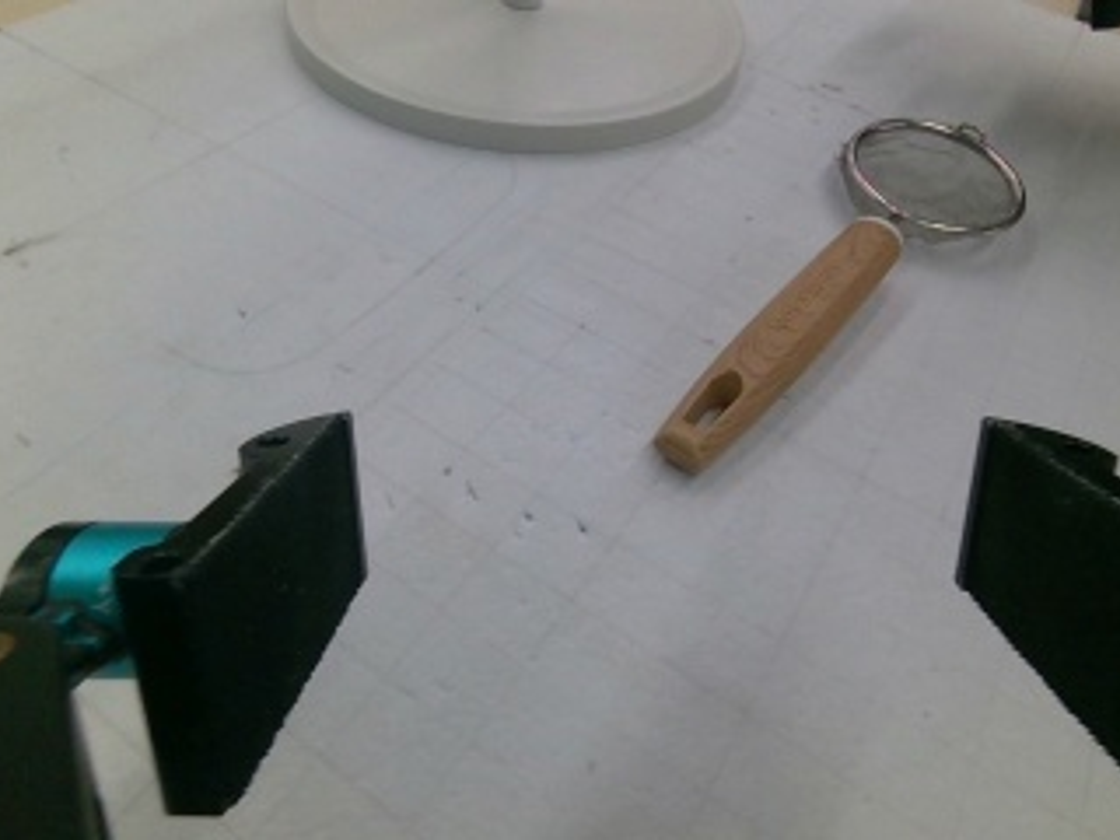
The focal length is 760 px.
* **the wooden handle near (813, 306) physical width:** 2.0 centimeters
